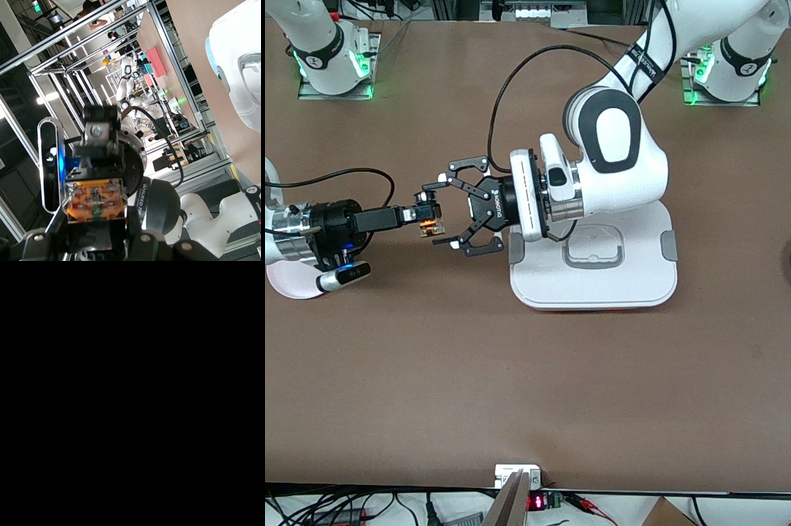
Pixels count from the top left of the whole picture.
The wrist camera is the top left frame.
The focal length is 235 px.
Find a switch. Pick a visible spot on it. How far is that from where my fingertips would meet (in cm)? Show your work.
Where the fingertips would meet: at (99, 219), depth ≈ 16.4 cm
Switch: at (95, 200), depth ≈ 13.5 cm
Forward = object depth - fingertip depth = 13.5 - 16.4 = -2.9 cm
Right of the fingertips ≈ 0.0 cm
Down from the fingertips ≈ -2.2 cm
Straight-line distance = √(forward² + right² + down²) = √((-2.9)² + 0.0² + (-2.2)²) = 3.6 cm
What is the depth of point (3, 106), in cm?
150.8
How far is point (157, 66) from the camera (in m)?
2.620
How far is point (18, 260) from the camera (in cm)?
10.5
